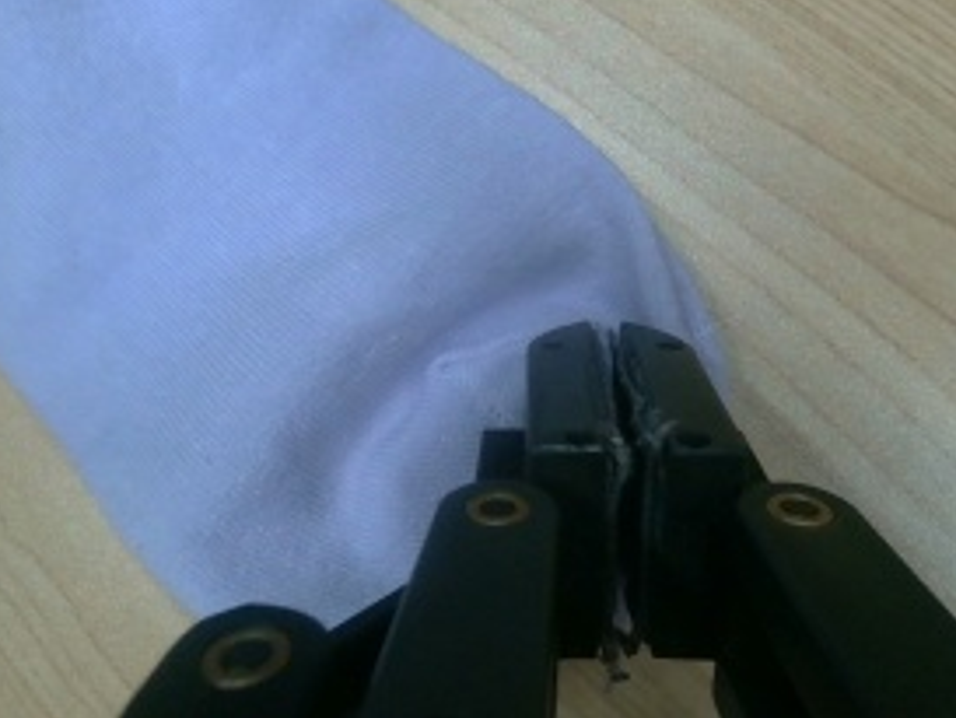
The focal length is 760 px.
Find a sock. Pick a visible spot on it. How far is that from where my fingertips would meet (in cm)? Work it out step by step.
Where the fingertips would meet: at (587, 401), depth ≈ 11.2 cm
Sock: at (253, 222), depth ≈ 10.9 cm
Forward = object depth − fingertip depth = 10.9 − 11.2 = -0.3 cm
Right of the fingertips ≈ -4.8 cm
Down from the fingertips ≈ -2.6 cm
Total distance = √(forward² + right² + down²) = √((-0.3)² + (-4.8)² + (-2.6)²) = 5.5 cm
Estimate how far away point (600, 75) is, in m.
0.130
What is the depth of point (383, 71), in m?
0.127
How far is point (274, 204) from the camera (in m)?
0.109
